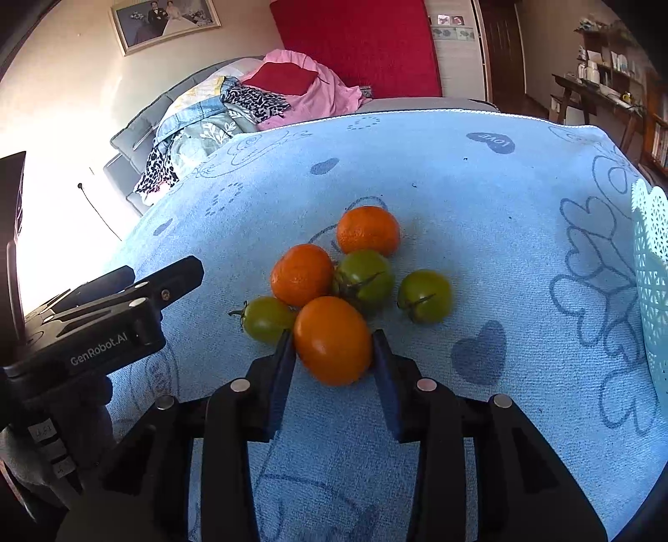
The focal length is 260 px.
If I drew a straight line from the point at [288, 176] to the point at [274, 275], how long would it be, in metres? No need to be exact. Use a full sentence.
From the point at [288, 176] to the point at [274, 275] it is 0.18 metres.
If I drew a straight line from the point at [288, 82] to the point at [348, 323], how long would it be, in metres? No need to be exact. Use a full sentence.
From the point at [288, 82] to the point at [348, 323] it is 1.81 metres.
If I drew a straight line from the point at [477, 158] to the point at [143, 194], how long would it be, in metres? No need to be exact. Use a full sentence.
From the point at [477, 158] to the point at [143, 194] it is 1.67 metres.
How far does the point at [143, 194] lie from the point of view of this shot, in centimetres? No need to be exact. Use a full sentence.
From where the picture was taken, the point at [143, 194] is about 120 centimetres away.
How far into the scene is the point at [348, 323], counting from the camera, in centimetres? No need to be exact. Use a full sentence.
Relative to the camera, the point at [348, 323] sits at a depth of 11 centimetres.
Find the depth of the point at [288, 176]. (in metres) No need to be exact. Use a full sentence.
The camera is separated from the point at [288, 176] by 0.29 metres.
